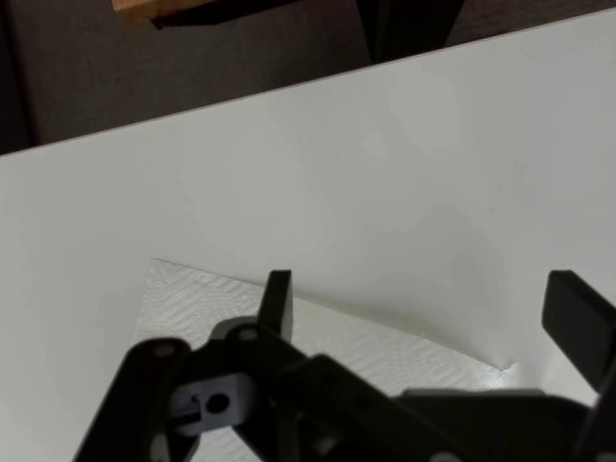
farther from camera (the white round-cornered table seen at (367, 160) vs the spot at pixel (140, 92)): spot at pixel (140, 92)
